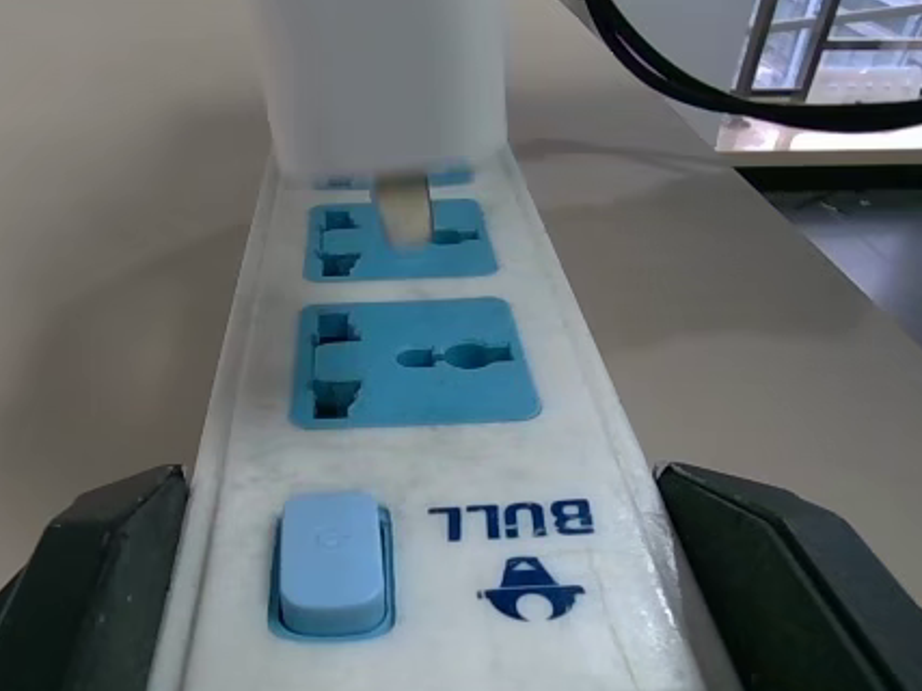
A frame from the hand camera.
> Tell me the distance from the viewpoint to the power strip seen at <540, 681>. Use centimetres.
Roughly 7.9 centimetres.
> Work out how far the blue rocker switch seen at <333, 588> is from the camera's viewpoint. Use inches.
Roughly 3.3 inches.
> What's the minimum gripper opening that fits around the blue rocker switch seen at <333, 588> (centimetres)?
Roughly 1.1 centimetres.
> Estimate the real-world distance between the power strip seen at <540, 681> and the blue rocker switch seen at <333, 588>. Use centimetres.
Roughly 2.2 centimetres.
